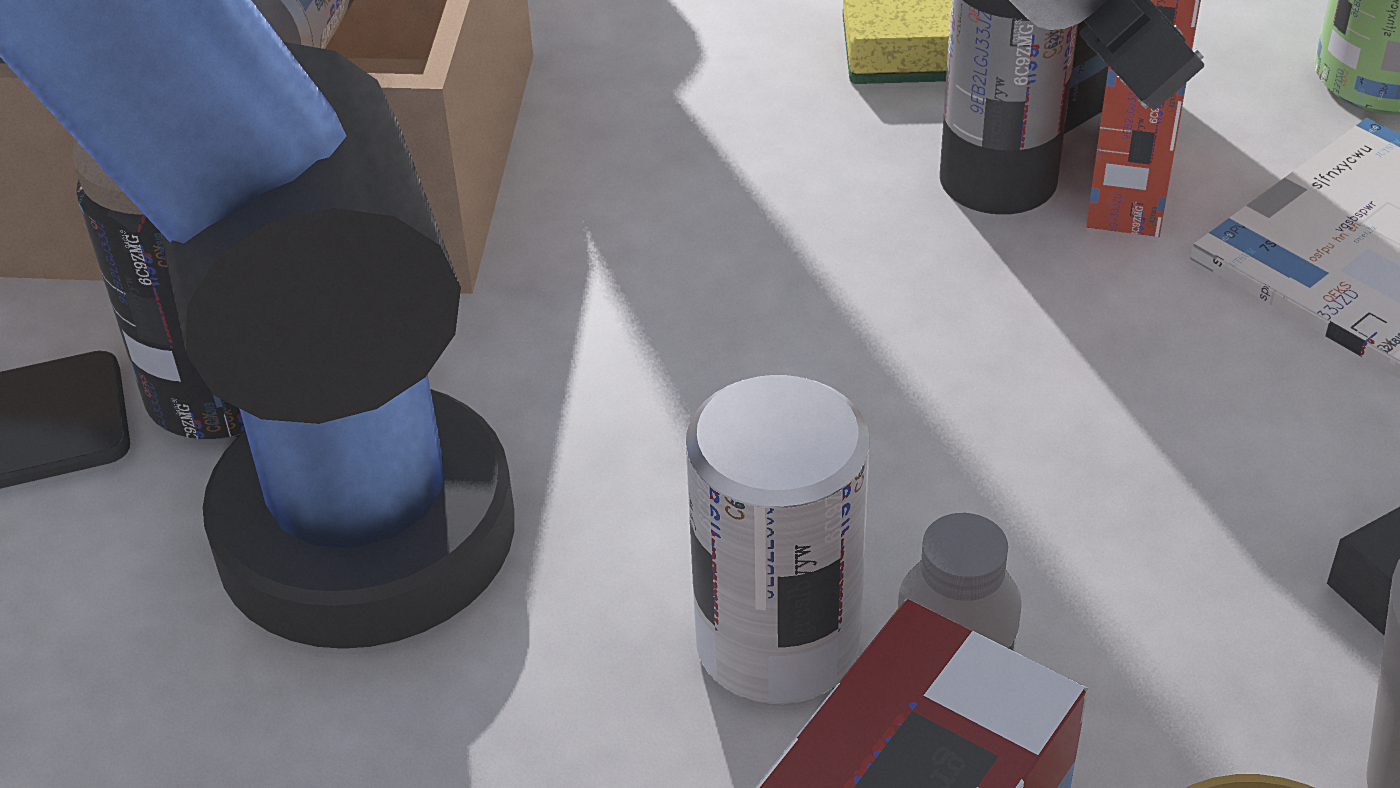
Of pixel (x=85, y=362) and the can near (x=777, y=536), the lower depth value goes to the can near (x=777, y=536).
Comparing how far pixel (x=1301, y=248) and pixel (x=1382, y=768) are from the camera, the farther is pixel (x=1301, y=248).
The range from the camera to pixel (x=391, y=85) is 86.2cm.
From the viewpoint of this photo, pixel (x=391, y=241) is 66.5cm away.
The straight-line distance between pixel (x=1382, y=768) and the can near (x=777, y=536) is 23.5cm.
